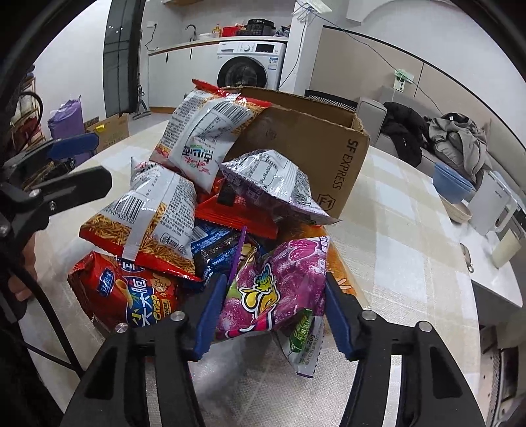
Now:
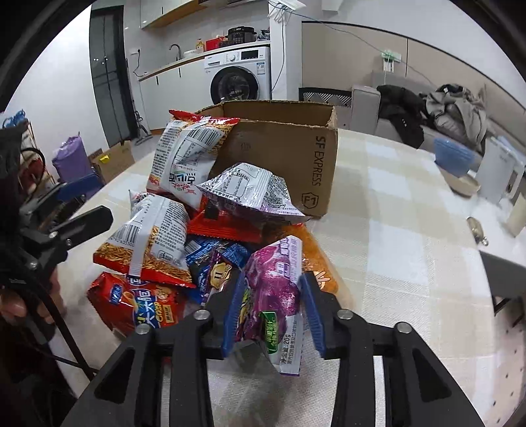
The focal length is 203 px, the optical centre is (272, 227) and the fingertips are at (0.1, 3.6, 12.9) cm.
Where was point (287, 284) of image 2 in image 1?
[323, 284]
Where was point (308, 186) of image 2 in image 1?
[328, 188]
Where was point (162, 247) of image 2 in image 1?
[168, 230]
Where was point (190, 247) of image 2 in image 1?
[195, 233]
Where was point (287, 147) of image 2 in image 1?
[317, 144]
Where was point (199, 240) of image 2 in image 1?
[206, 228]
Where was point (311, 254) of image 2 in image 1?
[331, 258]
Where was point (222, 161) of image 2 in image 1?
[241, 145]
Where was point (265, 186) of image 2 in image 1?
[294, 179]
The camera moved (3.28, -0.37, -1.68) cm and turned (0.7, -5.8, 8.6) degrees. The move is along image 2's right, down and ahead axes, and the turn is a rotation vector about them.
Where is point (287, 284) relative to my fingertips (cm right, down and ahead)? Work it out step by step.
Match in image 1: (323, 284)
Lens distortion: small
Corrected for the turn = (323, 284) rotated by (-0.7, 5.8, -8.6) degrees = (354, 278)
Parallax in x = 354 - 287 = 67 px
Pixels from centre = 354 - 272 = 82 px
Depth = (focal length * move right - pixels from centre * move ahead) / parallax = (203 * 3.28 - 82 * (-1.68)) / 67 = (665.84 - (-137.76)) / 67 = 803.6 / 67 = 12.0 cm
Right of the camera = (x - centre x) * depth / focal length = (287 - 272) * 12.0 / 203 = 0.9 cm
Down from the camera = (y - centre y) * depth / focal length = (284 - 227) * 12.0 / 203 = 3.4 cm
Offset = (right, down, depth) - fingertips = (0.9, 3.4, 12.0) - (0.1, 3.6, 12.9) = (0.8, -0.2, -0.9) cm
Between the fingers? yes
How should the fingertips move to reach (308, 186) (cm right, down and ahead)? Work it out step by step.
Match in image 1: (328, 188)
Lens distortion: small
Corrected for the turn = (328, 188) rotated by (-0.7, 5.8, -8.6) degrees = (344, 180)
Parallax in x = 344 - 308 = 36 px
Pixels from centre = 344 - 272 = 72 px
Depth = (focal length * move right - pixels from centre * move ahead) / parallax = (203 * 3.28 - 72 * (-1.68)) / 36 = (665.84 - (-120.96)) / 36 = 786.8 / 36 = 21.9 cm
Right of the camera: about 4.0 cm
Down from the camera: about -4.6 cm
Offset = (right, down, depth) - fingertips = (4.0, -4.6, 21.9) - (0.1, 3.6, 12.9) = (3.9, -8.2, 9.0) cm
Between the fingers? no
